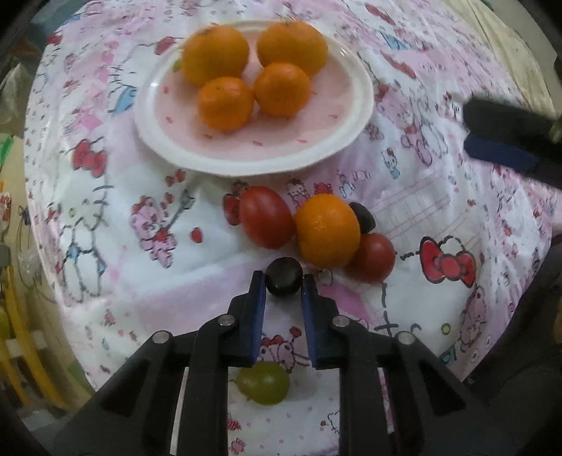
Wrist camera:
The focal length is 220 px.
the green grape at pixel (x=263, y=382)/the white plate at pixel (x=355, y=116) farther from lens: The white plate.
the spot at pixel (x=379, y=71) depth value: 15.5 centimetres.
distance from the dark grape at pixel (x=283, y=275) to the green grape at pixel (x=263, y=382): 6.4 centimetres.
farther target (the dark grape at pixel (x=283, y=275), the spot at pixel (x=262, y=141)): The spot at pixel (x=262, y=141).
sensor-to-spot at pixel (x=125, y=334) distance: 10.3 centimetres.
